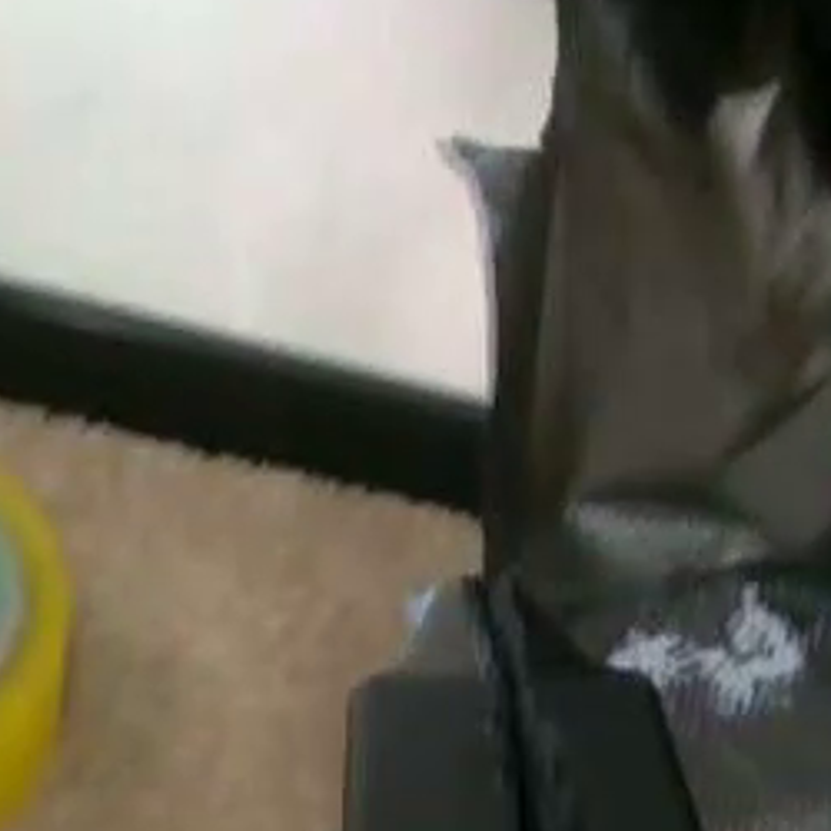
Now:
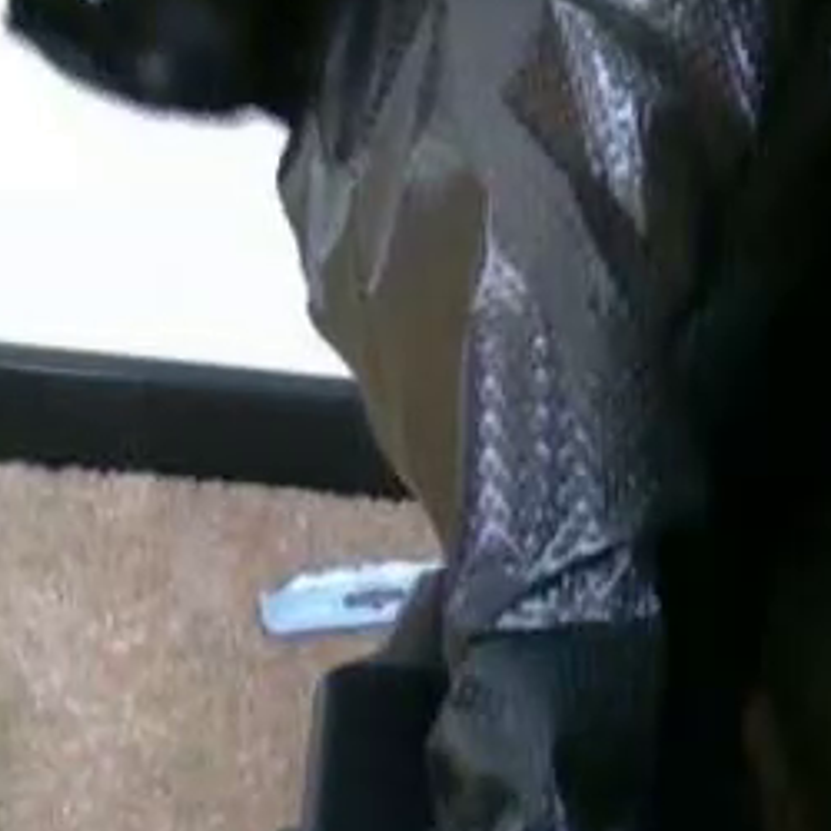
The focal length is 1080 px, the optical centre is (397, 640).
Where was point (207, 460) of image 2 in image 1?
[351, 467]
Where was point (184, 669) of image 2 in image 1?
[329, 654]
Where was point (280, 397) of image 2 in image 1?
[417, 414]
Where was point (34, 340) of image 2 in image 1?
[210, 326]
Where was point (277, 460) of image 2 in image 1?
[418, 476]
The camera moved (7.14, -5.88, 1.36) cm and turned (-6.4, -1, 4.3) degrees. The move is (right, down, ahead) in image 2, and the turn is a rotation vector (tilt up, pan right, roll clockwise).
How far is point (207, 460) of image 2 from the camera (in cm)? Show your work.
In image 1: (351, 467)
Lens distortion: small, but non-square pixels can throw off triangulation
Estimated depth ≈ 51.4 cm
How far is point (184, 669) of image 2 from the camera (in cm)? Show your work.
In image 1: (329, 654)
Lens distortion: small
Without the rotation = (329, 654) rotated by (6.4, 1, -4.3) degrees = (344, 538)
Shift in x = 344 - 184 = 160 px
Pixels from centre = 344 - 397 = -53 px
Depth = (focal length * move right - pixels from centre * move ahead) / shift = (1080 * 7.14 - (-53) * 1.36) / 160 = (7711.2 - (-72.08)) / 160 = 7783.28 / 160 = 48.6 cm
